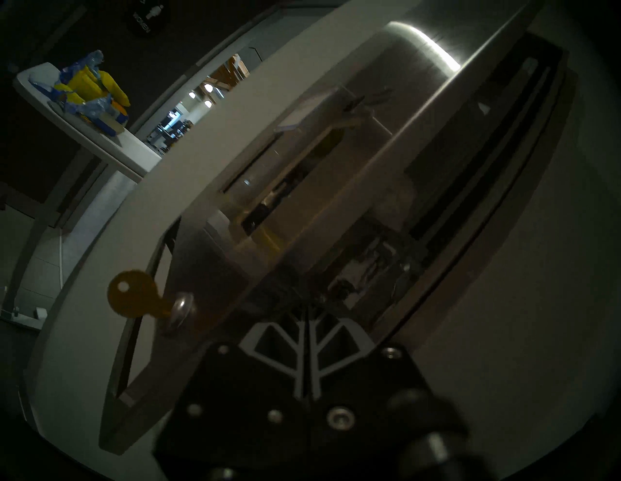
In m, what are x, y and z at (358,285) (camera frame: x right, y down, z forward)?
(0.047, 0.042, 0.209)

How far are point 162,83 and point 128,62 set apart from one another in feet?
0.895

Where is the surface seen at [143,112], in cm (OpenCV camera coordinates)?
(-112.3, -87.0, 143.3)

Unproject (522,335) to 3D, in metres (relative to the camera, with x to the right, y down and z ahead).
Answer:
(0.204, 0.092, 0.184)

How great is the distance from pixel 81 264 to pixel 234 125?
0.512 m

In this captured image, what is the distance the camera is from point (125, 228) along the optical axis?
0.472 m

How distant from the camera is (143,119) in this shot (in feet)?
4.823

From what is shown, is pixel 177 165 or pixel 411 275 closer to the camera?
pixel 411 275

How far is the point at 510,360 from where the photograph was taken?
18.0cm

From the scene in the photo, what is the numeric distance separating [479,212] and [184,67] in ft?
6.435

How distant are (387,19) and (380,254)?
480 mm

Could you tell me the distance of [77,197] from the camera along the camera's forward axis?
144.5 centimetres

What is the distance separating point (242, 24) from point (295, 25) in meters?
0.968

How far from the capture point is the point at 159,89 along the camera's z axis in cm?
141.4

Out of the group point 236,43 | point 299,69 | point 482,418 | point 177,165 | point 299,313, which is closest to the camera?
point 299,313

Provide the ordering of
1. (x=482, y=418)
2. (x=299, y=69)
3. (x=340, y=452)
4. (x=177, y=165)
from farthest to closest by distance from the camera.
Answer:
(x=177, y=165) > (x=299, y=69) > (x=482, y=418) > (x=340, y=452)

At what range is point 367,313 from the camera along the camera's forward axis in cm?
20.0

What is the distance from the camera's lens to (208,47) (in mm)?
1443

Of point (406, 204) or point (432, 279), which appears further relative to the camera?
point (406, 204)

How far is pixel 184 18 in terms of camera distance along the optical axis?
47.09 inches

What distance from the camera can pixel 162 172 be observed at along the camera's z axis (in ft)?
1.627

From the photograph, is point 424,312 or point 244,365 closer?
point 244,365

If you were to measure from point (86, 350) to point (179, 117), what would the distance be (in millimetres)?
3835
